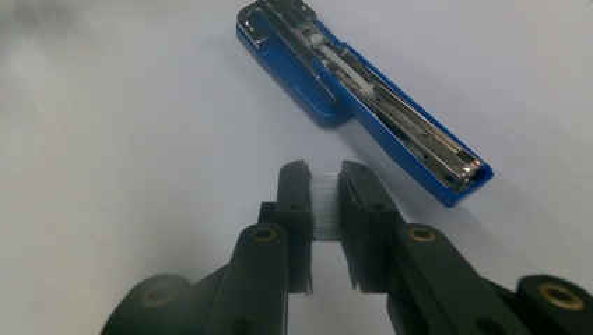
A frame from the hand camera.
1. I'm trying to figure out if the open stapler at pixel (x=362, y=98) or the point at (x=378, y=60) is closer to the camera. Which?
The open stapler at pixel (x=362, y=98) is closest.
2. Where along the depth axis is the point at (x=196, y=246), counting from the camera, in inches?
It's 6.6 in away.
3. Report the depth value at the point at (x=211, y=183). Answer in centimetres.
It's 18.6 cm away.
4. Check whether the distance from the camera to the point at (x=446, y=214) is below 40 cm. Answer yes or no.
Yes
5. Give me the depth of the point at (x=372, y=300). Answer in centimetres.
14.4 cm, roughly.
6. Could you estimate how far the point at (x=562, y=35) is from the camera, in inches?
I'd say 8.2 in.
